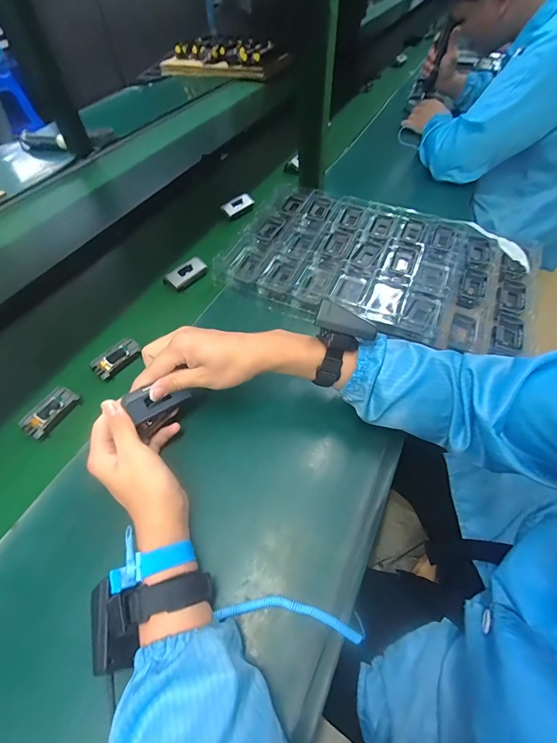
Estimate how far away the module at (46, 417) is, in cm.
45.5
